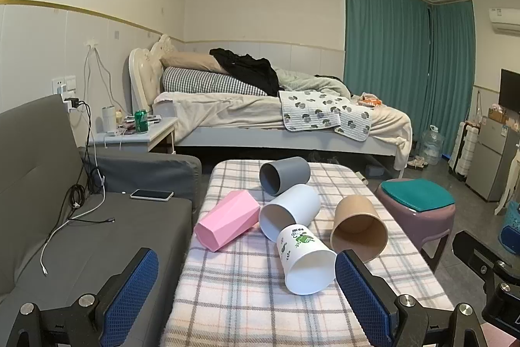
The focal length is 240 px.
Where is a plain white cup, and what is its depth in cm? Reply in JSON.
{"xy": [290, 209], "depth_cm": 33.9}
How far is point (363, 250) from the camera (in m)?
0.34
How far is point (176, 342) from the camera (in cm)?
20.9
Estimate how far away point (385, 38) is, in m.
2.46
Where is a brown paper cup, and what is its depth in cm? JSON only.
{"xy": [359, 230], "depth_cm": 38.1}
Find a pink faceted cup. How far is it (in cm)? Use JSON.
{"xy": [226, 225], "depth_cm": 33.9}
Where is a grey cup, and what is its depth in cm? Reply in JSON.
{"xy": [285, 174], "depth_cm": 48.2}
